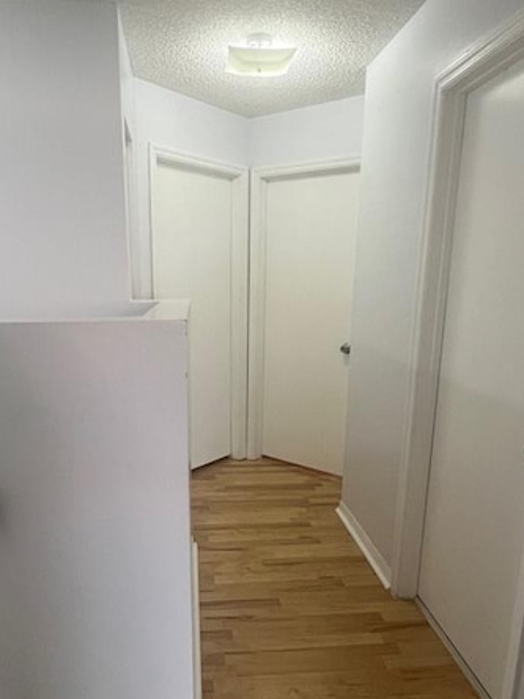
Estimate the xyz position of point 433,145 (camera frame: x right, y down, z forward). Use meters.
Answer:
(0.59, -0.69, 1.90)

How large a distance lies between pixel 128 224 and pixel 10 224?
477 mm

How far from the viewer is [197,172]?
330 centimetres

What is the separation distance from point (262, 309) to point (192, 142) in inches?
44.9

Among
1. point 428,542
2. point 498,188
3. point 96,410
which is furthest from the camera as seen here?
point 428,542

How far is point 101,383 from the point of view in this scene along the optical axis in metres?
1.27

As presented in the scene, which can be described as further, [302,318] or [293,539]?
[302,318]

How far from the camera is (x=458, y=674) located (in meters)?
1.67

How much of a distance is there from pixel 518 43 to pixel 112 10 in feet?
4.79

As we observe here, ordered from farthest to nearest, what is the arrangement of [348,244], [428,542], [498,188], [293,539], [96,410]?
[348,244] → [293,539] → [428,542] → [498,188] → [96,410]

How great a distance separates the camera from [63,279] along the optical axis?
2093 millimetres

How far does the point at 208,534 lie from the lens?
8.42 ft

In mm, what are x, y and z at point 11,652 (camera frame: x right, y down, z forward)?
(-726, 883, 1317)

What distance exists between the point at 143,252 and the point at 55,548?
1.84 metres

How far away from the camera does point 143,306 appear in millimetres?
2120

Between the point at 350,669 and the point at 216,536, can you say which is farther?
the point at 216,536

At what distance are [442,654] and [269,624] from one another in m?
0.65

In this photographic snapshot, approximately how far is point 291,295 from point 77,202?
67.3 inches

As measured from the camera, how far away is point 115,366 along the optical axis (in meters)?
1.28

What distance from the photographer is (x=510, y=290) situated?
1554 mm

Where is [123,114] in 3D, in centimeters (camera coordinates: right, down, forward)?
(-58, -95, 218)

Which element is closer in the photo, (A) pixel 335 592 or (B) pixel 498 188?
(B) pixel 498 188

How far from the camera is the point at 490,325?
5.42 ft
